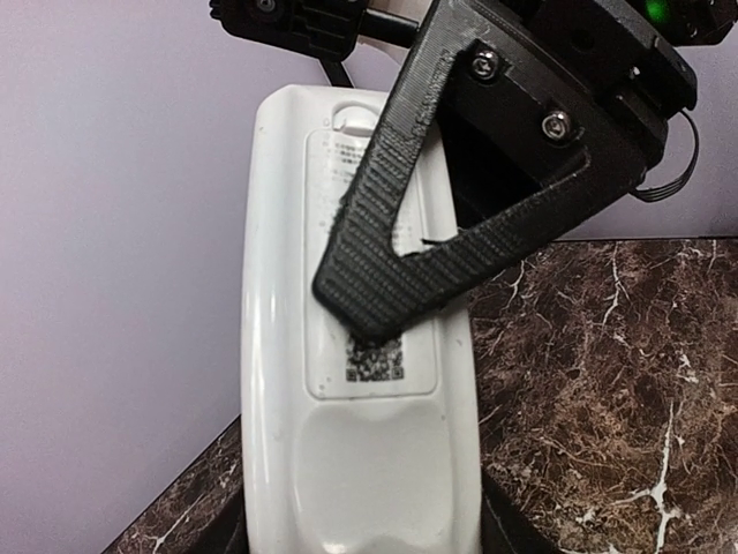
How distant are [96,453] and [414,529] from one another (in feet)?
2.066

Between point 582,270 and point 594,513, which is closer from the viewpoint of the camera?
point 594,513

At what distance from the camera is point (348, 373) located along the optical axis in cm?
7.1

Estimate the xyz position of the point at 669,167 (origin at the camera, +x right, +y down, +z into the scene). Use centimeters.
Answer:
(50.3, -17.9, 48.8)

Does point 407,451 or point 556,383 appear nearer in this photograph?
point 407,451

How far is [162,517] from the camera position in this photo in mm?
469

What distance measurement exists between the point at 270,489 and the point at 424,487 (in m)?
0.029

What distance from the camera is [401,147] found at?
3.04 inches

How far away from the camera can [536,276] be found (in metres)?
0.587

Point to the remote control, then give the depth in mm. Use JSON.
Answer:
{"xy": [358, 462], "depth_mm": 67}

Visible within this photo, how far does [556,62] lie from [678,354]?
42.5cm

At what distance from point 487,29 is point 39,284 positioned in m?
0.608

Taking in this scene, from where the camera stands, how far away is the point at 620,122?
0.252 feet

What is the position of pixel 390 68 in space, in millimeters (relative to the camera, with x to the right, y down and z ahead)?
(62, -426, 726)

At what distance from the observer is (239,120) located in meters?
0.652

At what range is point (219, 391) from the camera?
2.065 ft

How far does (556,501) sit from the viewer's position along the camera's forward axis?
0.288 m

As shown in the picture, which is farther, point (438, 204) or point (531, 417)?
point (531, 417)
